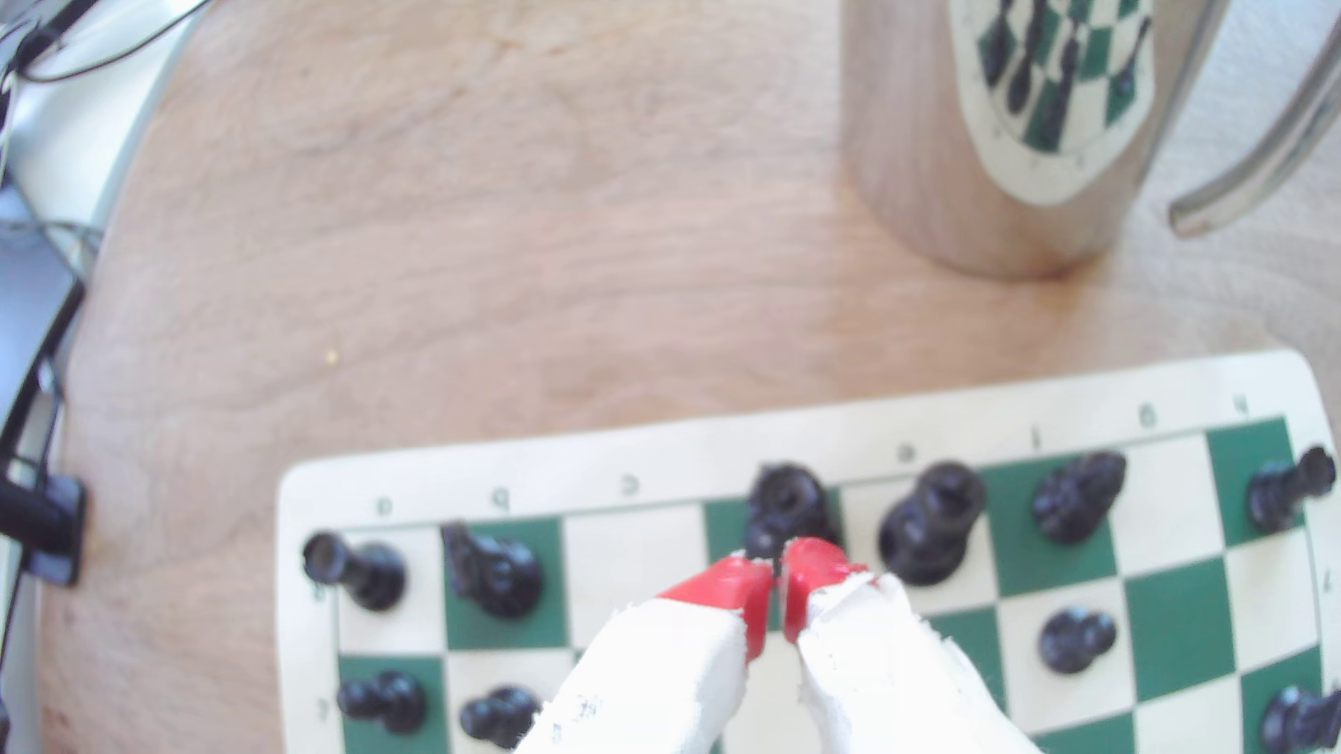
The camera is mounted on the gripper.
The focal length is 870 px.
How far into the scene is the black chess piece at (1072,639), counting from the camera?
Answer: about 192 mm
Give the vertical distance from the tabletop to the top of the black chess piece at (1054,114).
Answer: about 100 mm
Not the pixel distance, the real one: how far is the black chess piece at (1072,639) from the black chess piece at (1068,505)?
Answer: about 35 mm
